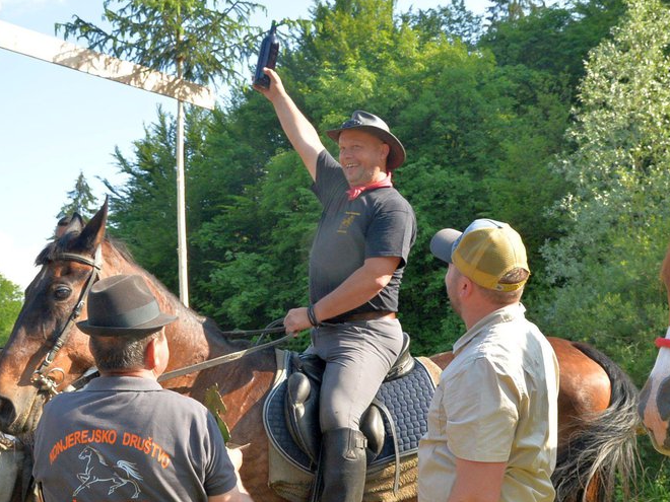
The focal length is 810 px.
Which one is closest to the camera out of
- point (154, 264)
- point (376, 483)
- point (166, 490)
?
point (166, 490)

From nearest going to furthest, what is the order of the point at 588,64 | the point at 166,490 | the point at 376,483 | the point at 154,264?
the point at 166,490 < the point at 376,483 < the point at 588,64 < the point at 154,264

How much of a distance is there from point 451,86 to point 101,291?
26569 millimetres

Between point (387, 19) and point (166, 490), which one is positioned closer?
point (166, 490)

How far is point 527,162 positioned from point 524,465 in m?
23.4

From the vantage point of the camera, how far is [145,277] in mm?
4483

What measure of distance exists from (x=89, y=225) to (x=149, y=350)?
177 cm

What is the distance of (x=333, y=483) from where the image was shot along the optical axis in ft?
12.1

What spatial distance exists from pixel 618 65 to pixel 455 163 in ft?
25.8

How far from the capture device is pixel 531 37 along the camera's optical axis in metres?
33.3

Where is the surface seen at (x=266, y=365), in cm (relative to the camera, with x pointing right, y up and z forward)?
(-36, -61, 428)

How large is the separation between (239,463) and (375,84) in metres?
26.0

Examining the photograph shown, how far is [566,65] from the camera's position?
101 feet

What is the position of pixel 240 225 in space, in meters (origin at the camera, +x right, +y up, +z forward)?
(-3.59, 0.96, 30.41)

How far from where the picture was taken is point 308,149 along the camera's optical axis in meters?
4.56

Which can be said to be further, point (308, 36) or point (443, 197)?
point (308, 36)

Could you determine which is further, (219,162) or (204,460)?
(219,162)

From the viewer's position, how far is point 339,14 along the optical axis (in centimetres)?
3234

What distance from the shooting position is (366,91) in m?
27.6

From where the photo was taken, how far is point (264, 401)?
161 inches

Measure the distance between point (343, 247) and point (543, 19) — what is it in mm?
32806

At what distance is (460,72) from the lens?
92.5 ft

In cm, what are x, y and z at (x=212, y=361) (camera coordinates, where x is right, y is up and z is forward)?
(-63, -57, 412)
